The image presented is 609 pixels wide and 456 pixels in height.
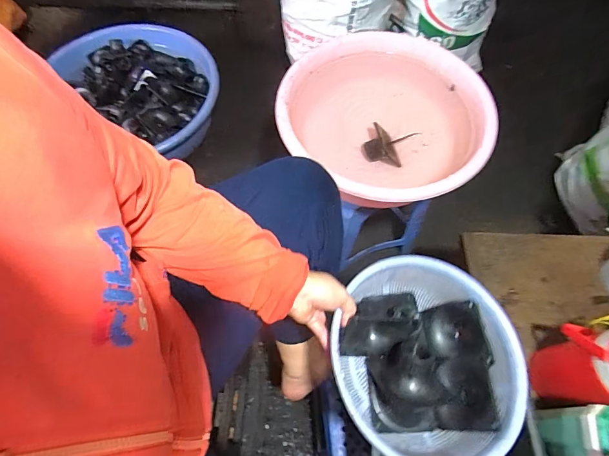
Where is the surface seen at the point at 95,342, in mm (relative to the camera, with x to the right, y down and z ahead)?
(-110, 60, 190)

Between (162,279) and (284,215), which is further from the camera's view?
(284,215)

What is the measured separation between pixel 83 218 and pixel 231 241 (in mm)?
192

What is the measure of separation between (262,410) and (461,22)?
142.5 centimetres

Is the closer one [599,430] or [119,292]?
[119,292]

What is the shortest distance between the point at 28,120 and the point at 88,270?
7.9 centimetres

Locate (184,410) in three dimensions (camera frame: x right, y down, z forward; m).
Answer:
(-0.105, 0.160, 0.315)

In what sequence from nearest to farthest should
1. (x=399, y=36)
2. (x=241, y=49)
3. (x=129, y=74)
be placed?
(x=399, y=36), (x=129, y=74), (x=241, y=49)

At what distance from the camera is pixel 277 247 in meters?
0.42

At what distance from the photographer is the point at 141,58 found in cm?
133.9

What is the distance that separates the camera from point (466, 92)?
0.77 m

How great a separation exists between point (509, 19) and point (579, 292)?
1375 mm

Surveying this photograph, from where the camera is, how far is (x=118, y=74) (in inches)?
51.99

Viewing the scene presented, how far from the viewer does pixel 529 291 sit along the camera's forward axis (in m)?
0.69

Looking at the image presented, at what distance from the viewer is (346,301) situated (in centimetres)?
45.6

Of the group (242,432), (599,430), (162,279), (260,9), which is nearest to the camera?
(162,279)

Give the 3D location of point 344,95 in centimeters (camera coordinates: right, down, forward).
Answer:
(9.2, -30.3, 82.3)

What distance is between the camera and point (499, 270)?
71.0 cm

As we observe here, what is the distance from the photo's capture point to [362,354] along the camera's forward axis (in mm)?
522

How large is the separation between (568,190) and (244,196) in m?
1.15

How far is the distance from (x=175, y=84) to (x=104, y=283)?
4.025 ft

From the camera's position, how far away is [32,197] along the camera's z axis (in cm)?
16.9
